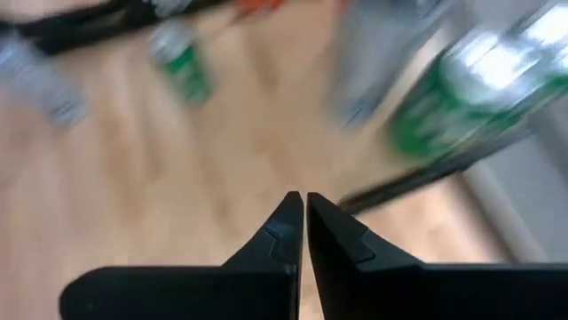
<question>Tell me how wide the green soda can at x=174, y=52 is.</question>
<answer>48 mm</answer>
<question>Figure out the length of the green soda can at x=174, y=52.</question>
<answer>117 mm</answer>
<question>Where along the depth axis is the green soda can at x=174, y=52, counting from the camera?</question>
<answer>362 mm</answer>
